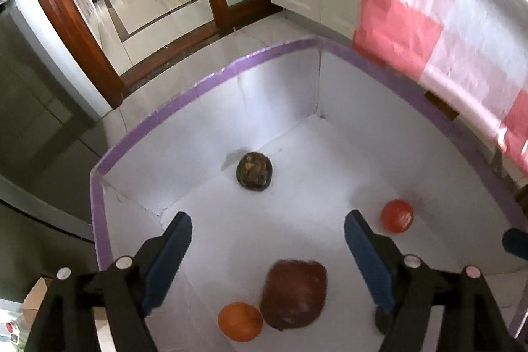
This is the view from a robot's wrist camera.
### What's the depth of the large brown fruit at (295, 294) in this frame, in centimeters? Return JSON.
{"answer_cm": 16.4}

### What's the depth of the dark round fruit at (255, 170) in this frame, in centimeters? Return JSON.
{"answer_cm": 24.3}

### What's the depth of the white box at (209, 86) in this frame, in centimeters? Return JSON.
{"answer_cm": 19.1}

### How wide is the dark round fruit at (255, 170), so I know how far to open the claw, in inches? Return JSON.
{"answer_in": 1.5}

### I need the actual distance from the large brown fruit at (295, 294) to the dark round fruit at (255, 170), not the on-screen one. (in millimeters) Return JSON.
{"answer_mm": 129}

